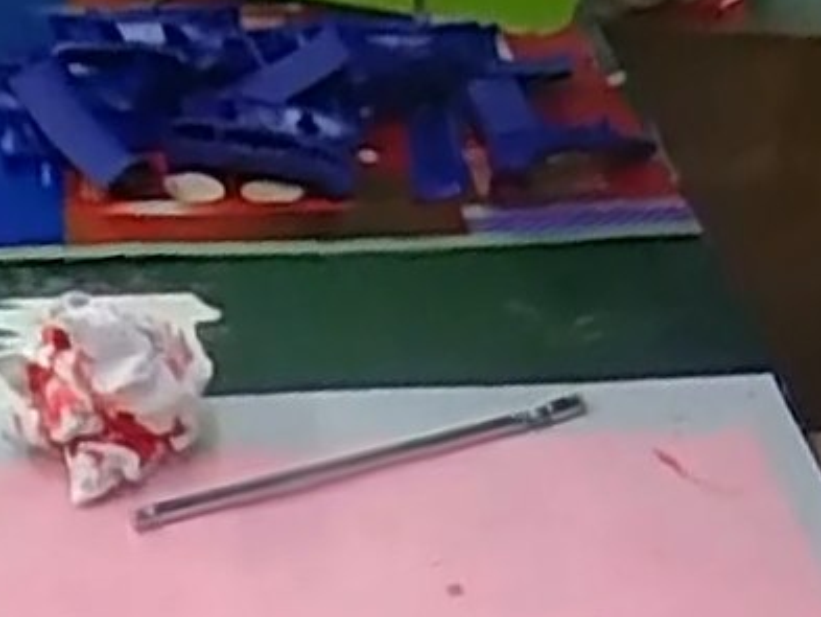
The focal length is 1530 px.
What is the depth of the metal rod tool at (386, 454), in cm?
54.9
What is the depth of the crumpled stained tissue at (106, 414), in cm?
52.7
